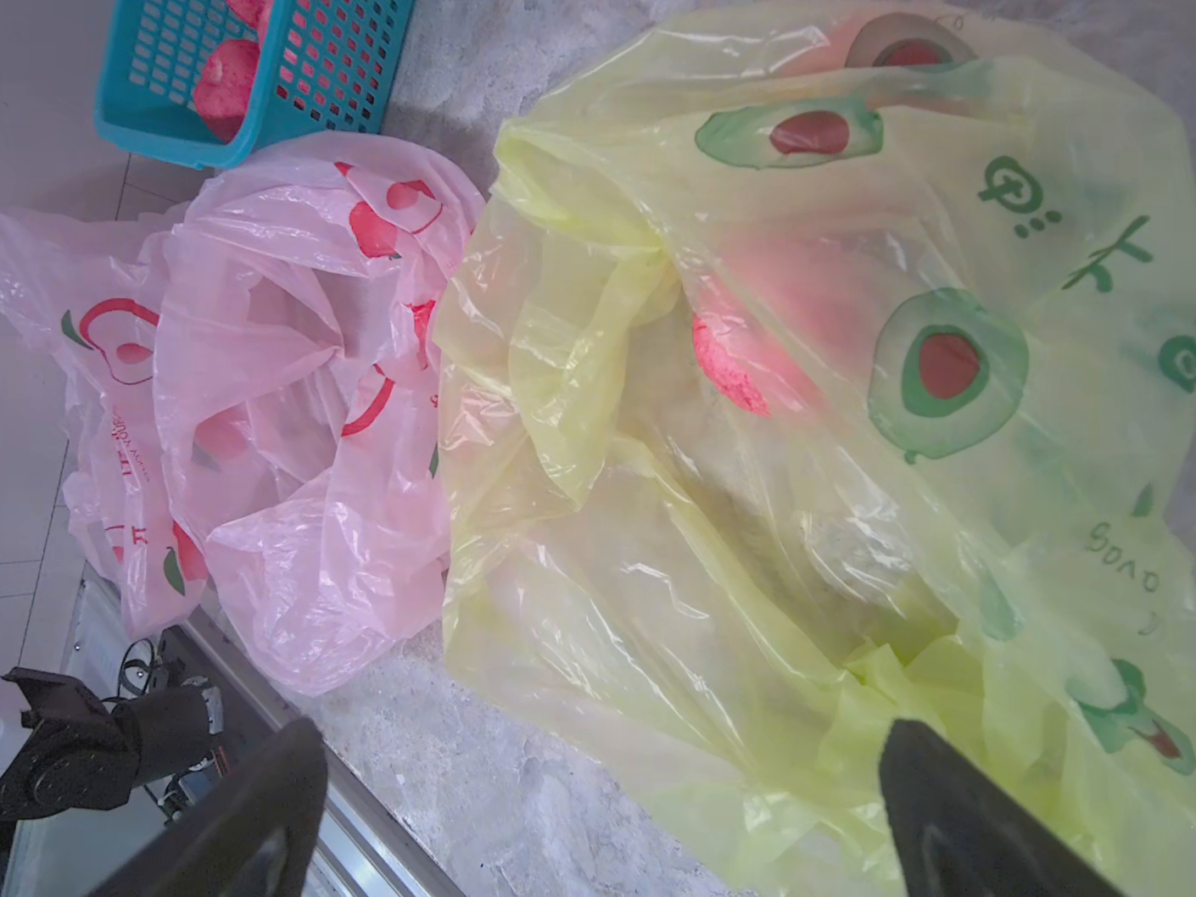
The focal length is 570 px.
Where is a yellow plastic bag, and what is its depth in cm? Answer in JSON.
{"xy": [913, 426], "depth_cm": 14.8}
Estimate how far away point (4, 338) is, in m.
0.579
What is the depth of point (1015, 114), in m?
0.167
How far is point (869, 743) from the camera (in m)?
0.208
